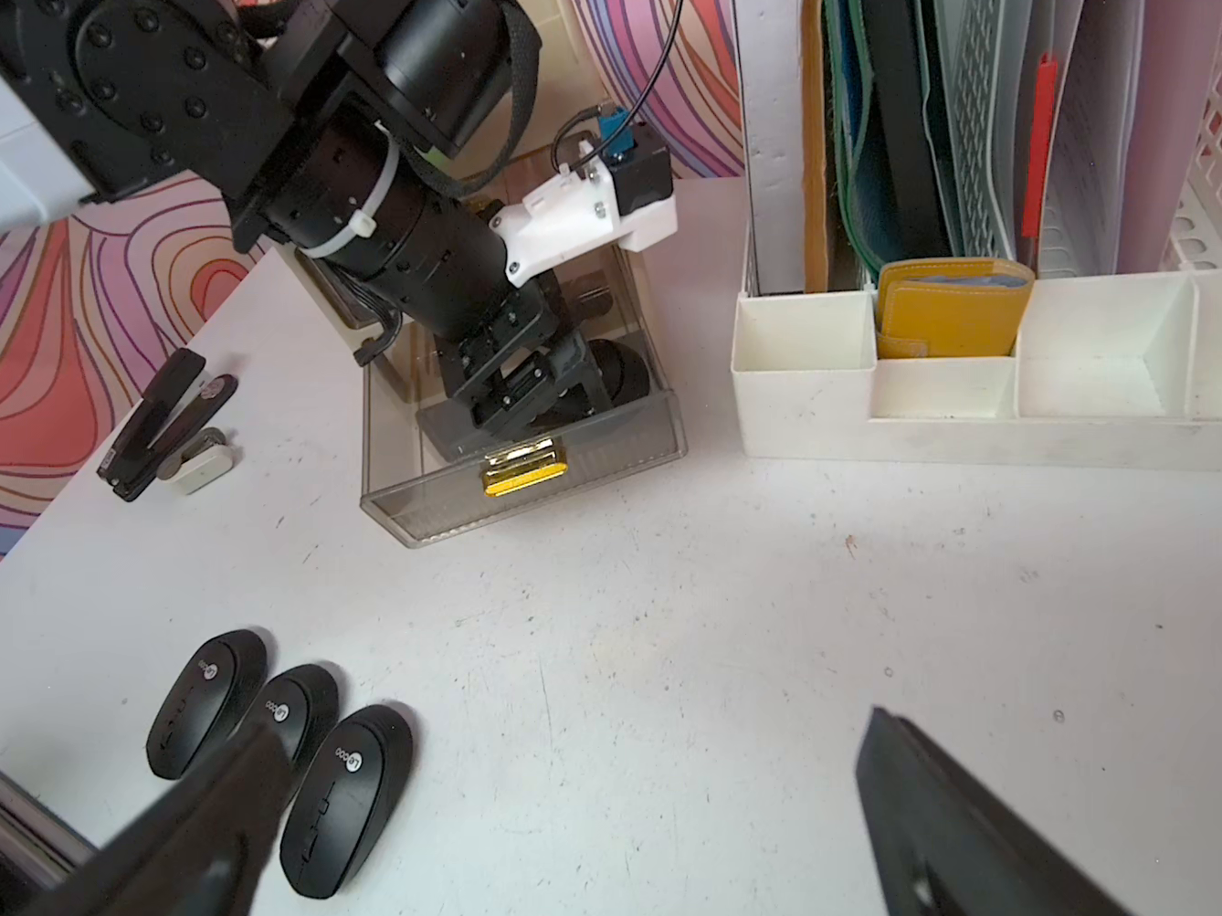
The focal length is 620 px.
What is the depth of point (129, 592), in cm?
54.8
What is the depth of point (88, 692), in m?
0.49
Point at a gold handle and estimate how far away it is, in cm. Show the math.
Position in the image: (515, 469)
Edges: (482, 482), (564, 451)
Apparent size = √((564 − 482)² + (482 − 451)²) = 88 px
Real size ≈ 5.1 cm
Depth = focal length × real size ÷ apparent size = 620 × 5.1 ÷ 88 = 35.9 cm
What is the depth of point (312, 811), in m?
0.38
